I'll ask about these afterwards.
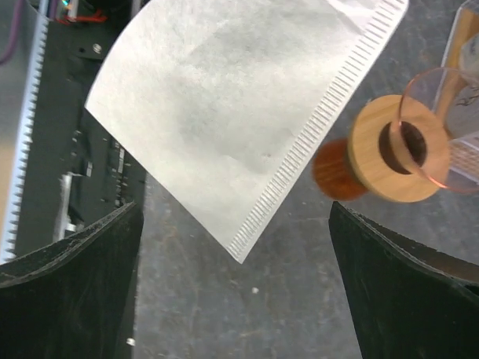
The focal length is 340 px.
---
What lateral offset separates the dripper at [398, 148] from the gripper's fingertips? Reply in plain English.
Measured sideways from the fingers, the position of the dripper at [398, 148] is 151 mm right.
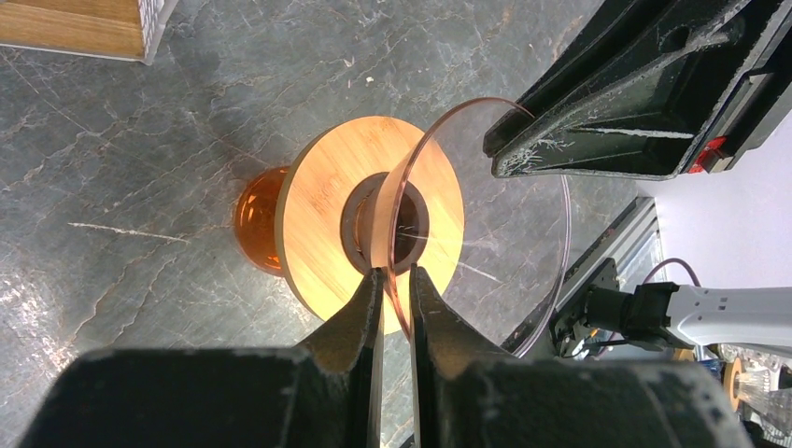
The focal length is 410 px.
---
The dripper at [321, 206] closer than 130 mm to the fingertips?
Yes
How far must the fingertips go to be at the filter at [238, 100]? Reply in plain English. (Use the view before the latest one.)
The Euclidean distance from the gripper fingertips to the filter at [238, 100] is 50 mm.
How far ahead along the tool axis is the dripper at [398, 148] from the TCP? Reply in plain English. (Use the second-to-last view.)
The approach-axis offset between the TCP and the dripper at [398, 148] is 133 mm.
